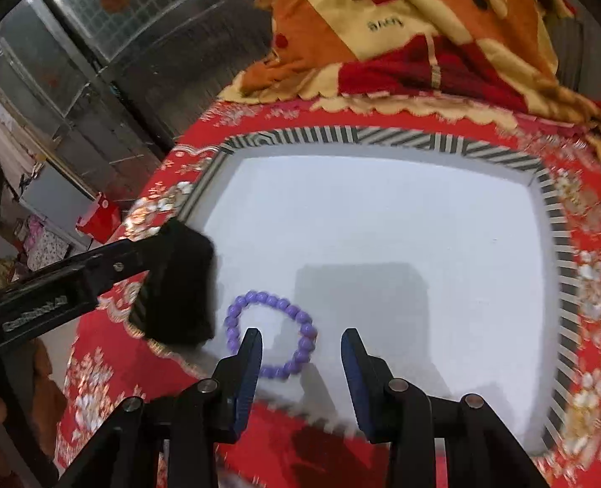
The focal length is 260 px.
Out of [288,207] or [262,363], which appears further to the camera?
[288,207]

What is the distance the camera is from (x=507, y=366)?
115mm

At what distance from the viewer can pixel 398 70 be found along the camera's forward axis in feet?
0.925

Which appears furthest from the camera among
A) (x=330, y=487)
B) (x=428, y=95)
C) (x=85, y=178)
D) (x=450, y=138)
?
(x=85, y=178)

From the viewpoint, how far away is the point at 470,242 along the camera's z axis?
6.59 inches

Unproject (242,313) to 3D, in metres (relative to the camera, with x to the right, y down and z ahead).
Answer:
(-0.045, 0.053, 0.193)

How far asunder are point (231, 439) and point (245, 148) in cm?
28.5

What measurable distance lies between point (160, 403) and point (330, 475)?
0.126 metres

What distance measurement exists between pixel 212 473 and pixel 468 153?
26.0 centimetres

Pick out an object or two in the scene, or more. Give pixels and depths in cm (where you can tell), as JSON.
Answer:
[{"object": "roll", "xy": [182, 284], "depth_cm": 18.5}, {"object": "purple bead bracelet", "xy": [308, 330]}]

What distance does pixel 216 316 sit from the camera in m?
0.199

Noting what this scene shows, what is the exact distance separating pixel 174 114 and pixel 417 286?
108.1cm

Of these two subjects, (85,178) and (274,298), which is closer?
(274,298)

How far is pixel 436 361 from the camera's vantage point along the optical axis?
0.442ft

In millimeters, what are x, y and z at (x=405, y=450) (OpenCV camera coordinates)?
(25, 47, 42)

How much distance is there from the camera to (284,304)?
0.180m

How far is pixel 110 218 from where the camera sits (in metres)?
1.905

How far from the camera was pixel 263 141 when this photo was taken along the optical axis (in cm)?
26.8
